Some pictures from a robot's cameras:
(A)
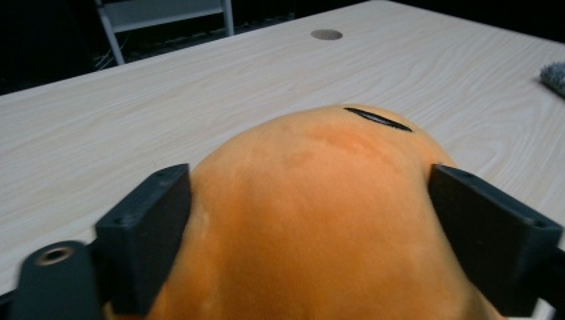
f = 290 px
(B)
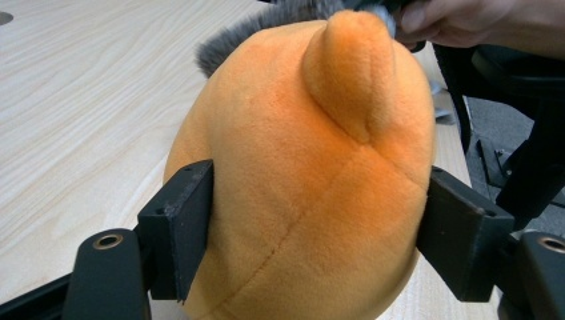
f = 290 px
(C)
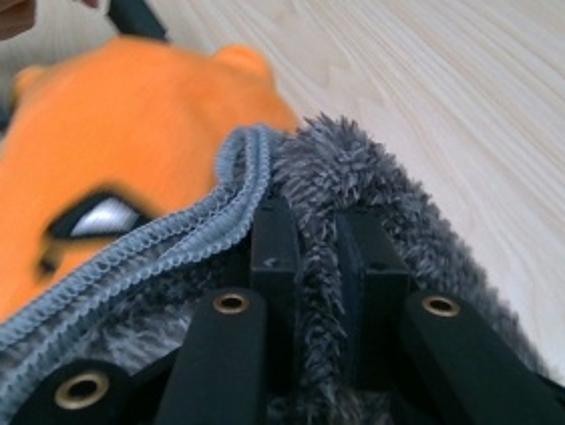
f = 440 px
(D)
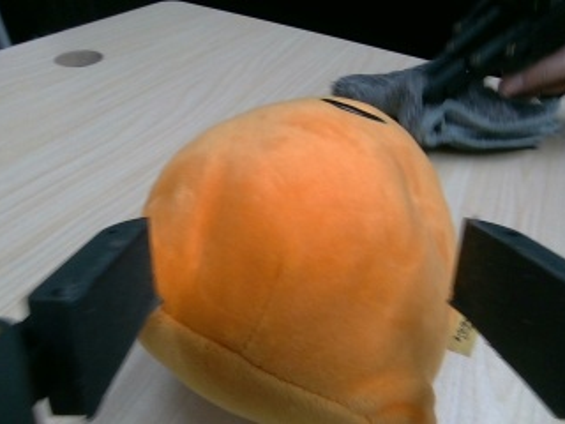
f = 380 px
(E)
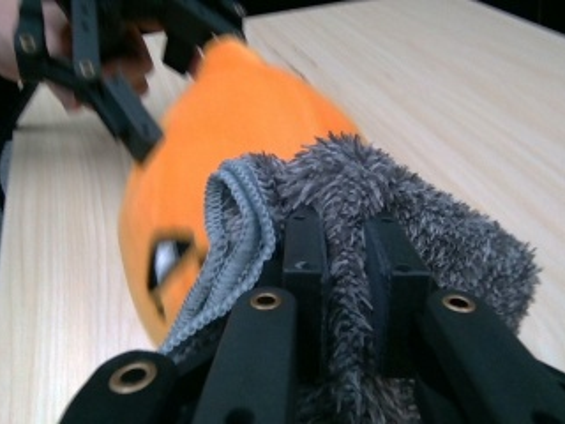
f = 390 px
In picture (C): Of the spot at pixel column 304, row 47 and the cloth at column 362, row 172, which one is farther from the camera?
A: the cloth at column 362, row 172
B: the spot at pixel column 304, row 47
B
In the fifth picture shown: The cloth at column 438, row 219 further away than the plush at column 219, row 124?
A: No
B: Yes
A
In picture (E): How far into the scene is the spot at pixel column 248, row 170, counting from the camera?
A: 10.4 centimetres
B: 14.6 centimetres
A
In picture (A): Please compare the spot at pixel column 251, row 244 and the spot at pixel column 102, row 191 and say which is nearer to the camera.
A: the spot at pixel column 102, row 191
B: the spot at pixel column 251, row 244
B
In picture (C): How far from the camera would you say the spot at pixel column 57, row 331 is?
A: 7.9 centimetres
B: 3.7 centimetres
A
